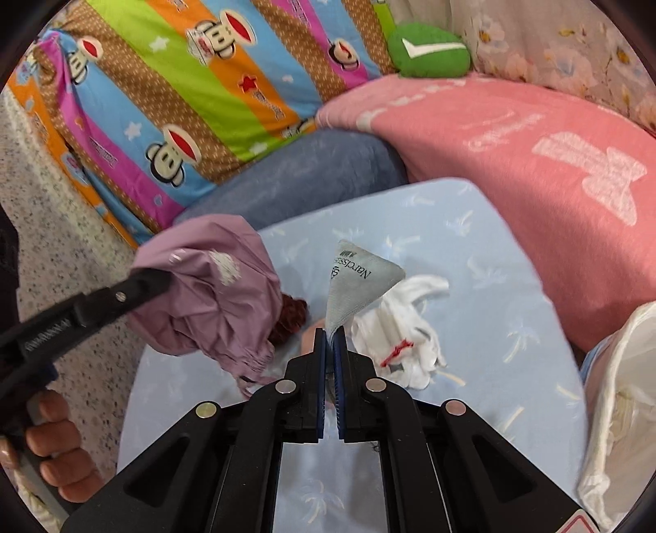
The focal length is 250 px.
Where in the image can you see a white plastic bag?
(619, 402)

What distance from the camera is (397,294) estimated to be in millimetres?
268

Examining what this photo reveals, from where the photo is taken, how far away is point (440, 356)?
216mm

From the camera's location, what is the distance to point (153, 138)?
1.976 ft

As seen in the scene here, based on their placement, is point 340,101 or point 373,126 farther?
point 340,101

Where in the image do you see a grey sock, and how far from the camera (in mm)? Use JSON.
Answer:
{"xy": [357, 279], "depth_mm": 133}

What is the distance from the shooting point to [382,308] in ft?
0.847

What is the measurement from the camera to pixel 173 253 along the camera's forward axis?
0.129 m

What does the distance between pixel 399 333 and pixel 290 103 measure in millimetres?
892

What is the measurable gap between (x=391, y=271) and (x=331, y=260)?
223 mm

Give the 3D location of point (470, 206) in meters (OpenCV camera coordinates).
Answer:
(0.205, -0.101, 0.322)

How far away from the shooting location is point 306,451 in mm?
201

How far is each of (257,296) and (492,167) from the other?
385 millimetres

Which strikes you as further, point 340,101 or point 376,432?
point 340,101

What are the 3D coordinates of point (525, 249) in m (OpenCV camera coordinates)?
(0.320, -0.043, 0.324)

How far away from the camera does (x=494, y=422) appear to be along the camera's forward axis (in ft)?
0.508

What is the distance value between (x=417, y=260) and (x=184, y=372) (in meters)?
0.374

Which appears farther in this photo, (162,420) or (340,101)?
(340,101)

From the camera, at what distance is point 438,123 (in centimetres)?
42.9
